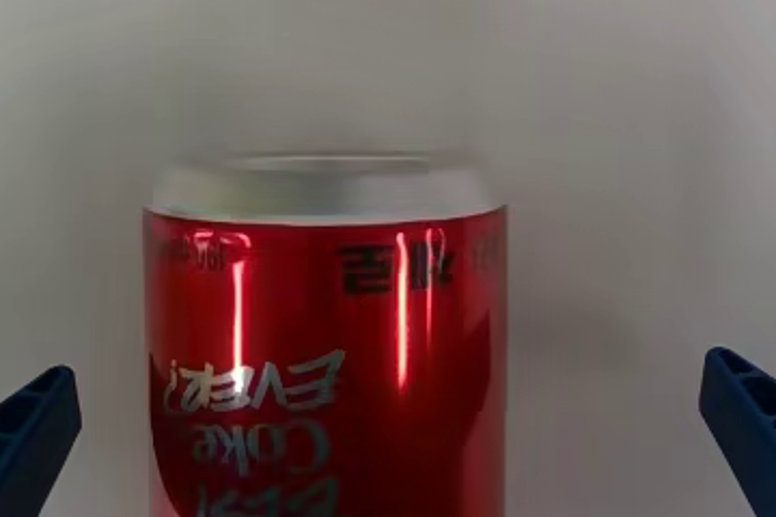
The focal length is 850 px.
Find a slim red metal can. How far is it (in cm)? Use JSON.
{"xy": [326, 481], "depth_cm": 10.1}
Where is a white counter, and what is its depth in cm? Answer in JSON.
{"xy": [587, 7], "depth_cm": 15.0}
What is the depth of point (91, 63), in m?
0.152
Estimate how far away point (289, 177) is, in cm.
10.3
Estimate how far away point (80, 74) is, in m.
0.153
